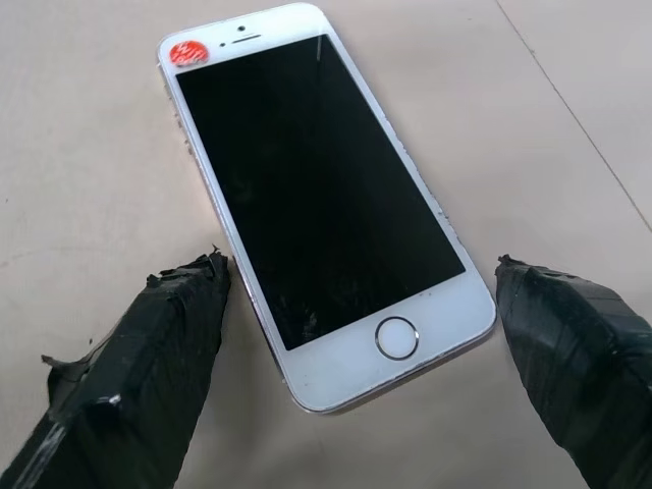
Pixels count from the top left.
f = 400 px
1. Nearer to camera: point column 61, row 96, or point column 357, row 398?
Of point column 61, row 96 and point column 357, row 398, the camera is closer to point column 357, row 398.
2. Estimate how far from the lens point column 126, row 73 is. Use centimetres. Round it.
The camera's distance to point column 126, row 73 comes out to 13 cm.
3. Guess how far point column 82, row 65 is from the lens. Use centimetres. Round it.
Point column 82, row 65 appears at a camera distance of 13 cm.
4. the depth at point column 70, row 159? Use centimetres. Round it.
Point column 70, row 159 appears at a camera distance of 12 cm.
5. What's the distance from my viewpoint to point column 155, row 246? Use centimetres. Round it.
Seen from the camera, point column 155, row 246 lies at a depth of 11 cm.
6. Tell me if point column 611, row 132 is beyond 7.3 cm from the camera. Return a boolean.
true
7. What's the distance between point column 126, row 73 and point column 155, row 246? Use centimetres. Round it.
The vector from point column 126, row 73 to point column 155, row 246 has a length of 6 cm.
